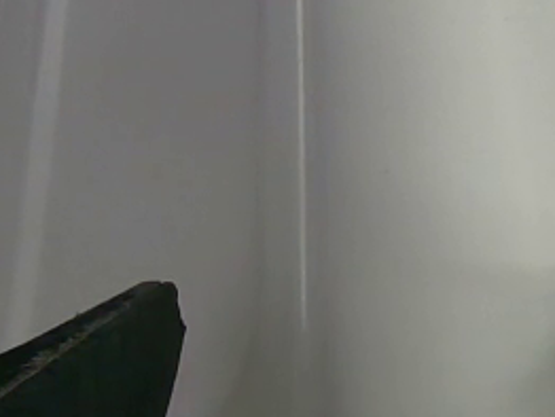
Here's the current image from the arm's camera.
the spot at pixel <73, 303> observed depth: 214 millimetres.
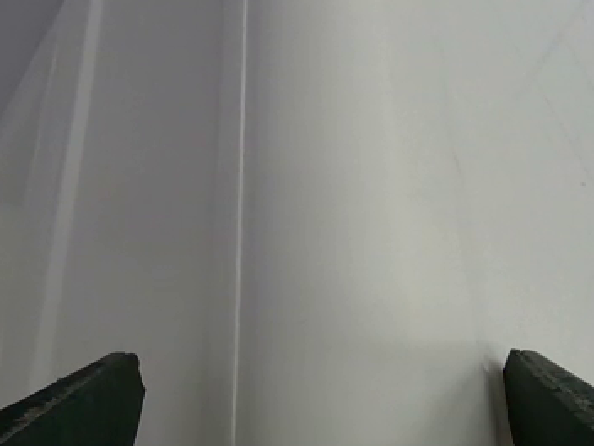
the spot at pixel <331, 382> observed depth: 119 millimetres.
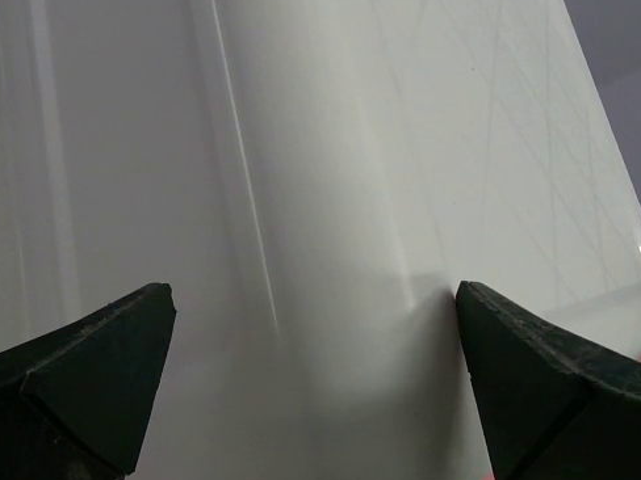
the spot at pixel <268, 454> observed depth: 139 millimetres.
